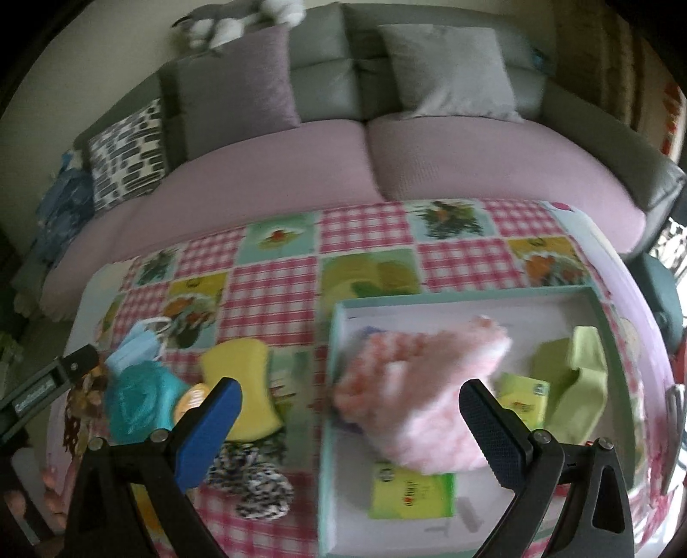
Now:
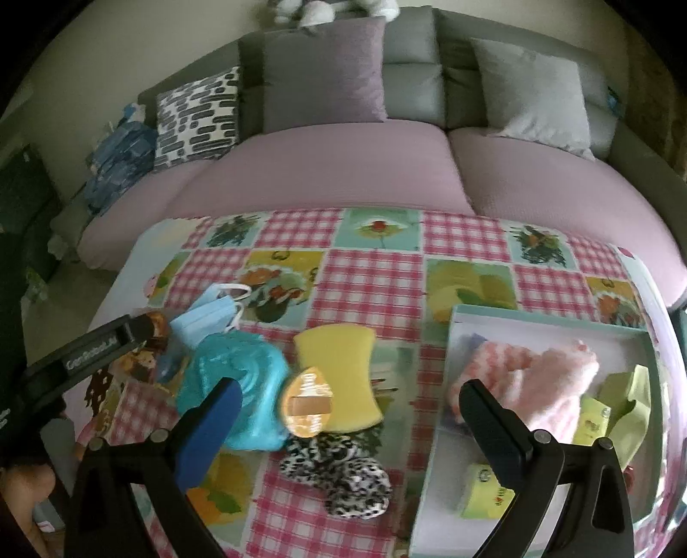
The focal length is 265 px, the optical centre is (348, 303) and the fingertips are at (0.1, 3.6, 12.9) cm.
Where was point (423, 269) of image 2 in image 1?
[317, 270]
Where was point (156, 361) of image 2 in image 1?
[101, 398]
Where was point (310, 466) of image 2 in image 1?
[223, 474]
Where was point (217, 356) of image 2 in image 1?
[130, 385]
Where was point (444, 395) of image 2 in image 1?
[327, 395]
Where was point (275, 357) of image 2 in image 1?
[168, 379]
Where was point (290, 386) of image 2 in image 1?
[180, 403]
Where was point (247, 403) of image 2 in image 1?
[149, 422]
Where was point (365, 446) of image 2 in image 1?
[274, 452]
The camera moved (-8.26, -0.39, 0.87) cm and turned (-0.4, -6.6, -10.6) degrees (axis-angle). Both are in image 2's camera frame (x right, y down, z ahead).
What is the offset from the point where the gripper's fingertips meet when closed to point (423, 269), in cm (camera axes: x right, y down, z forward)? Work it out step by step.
Match in image 1: (317, 270)
Lens distortion: small
Corrected for the turn = (317, 270) rotated by (0.4, 6.6, 10.6) degrees = (354, 266)
Parallax in x = 354 - 423 = -69 px
Pixels from centre = 354 - 348 = 6 px
Depth = (focal length · move right - pixels from centre · move ahead) / parallax = (265 · (-8.26) - 6 · 0.87) / (-69) = (-2188.9 - 5.22) / (-69) = -2194.12 / (-69) = 31.8 cm
Right of the camera ≈ 9.3 cm
Down from the camera ≈ -4.2 cm
Offset = (right, down, depth) - fingertips = (9.3, -4.2, 31.8) - (0.1, 3.6, 12.9) = (9.2, -7.8, 18.9) cm
Between the fingers? no
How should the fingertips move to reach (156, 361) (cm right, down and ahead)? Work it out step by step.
Match in image 1: (101, 398)
Lens distortion: too large to triangulate
Depth ≈ 21.6 cm
Right of the camera ≈ -19.8 cm
Down from the camera ≈ 6.0 cm
Offset = (right, down, depth) - fingertips = (-19.8, 6.0, 21.6) - (0.1, 3.6, 12.9) = (-19.9, 2.4, 8.7) cm
Between the fingers? no
